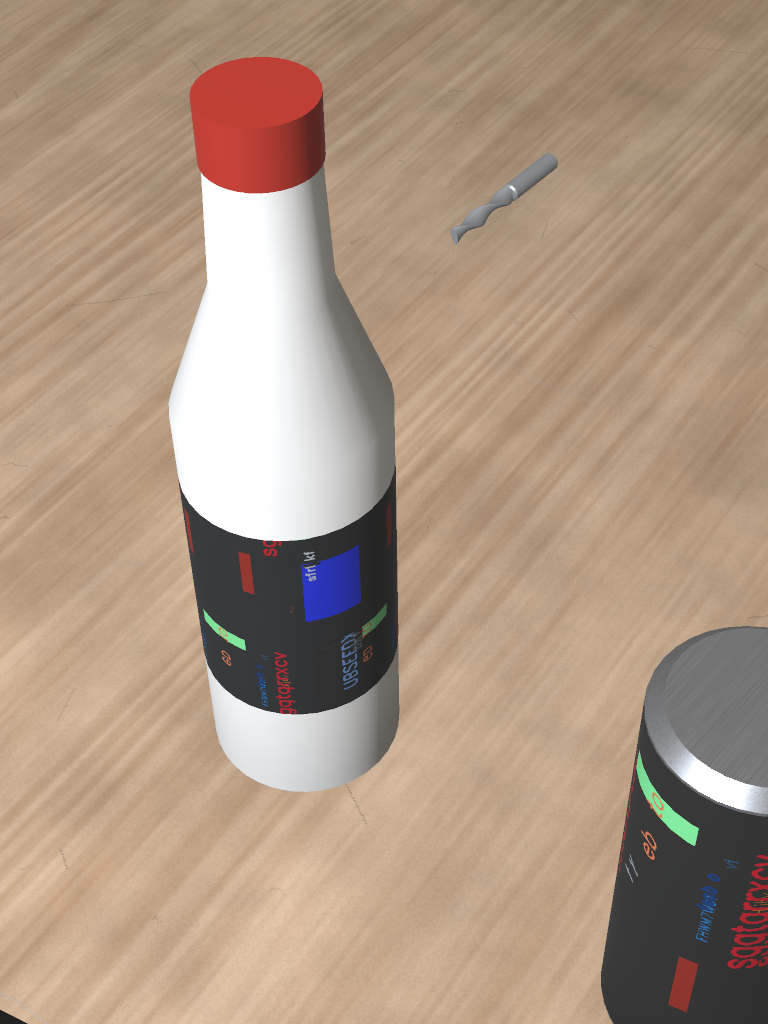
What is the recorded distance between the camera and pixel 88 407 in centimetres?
64.0

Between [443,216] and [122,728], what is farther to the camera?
[443,216]

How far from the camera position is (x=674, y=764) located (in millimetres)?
360

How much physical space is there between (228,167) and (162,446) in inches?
10.52

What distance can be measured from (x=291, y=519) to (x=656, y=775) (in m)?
0.117

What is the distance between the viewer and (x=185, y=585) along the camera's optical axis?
0.574 m

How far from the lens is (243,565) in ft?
1.446

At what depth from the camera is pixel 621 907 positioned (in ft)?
1.374

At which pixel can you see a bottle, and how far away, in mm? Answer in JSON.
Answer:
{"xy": [285, 449], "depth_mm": 411}

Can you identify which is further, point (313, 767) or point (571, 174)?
point (571, 174)

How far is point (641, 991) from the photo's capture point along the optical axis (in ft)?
1.398

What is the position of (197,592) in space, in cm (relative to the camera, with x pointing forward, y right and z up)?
(47.3, -5.4, -2.3)

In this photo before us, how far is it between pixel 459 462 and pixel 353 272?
0.407 ft

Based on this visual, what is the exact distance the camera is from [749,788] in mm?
352

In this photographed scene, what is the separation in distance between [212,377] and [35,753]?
0.576 ft

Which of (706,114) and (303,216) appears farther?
(706,114)

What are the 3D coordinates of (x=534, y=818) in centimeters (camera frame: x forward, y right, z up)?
(50.5, 4.6, -9.5)

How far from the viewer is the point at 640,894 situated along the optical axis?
40.1 centimetres
